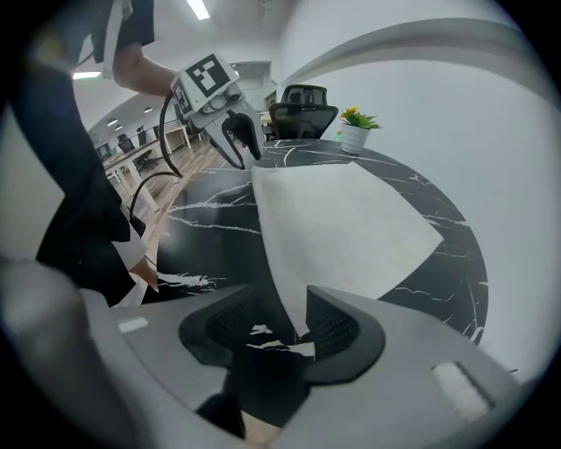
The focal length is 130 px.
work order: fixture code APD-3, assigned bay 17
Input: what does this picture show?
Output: a gripper's view of a white cloth lying on a round black marbled table, with a second gripper held by a person on the left.
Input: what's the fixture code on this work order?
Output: APD-3
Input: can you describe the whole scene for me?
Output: a white cloth is spread on a dark table with white veins, and a small potted plant sits toward the back. a person in dark clothes stands at the left with a hand-held gripper that has a black and white marker on it. behind them is a bright office with desks, chairs and ceiling lights.
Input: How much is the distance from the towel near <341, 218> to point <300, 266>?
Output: Measured in 3D, the distance from the towel near <341, 218> to point <300, 266> is 10 cm.
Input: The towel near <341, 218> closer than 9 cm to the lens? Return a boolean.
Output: False
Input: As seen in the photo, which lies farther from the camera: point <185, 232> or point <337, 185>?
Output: Between point <185, 232> and point <337, 185>, the one lying at greater depth is point <337, 185>.
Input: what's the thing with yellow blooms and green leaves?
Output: a potted plant
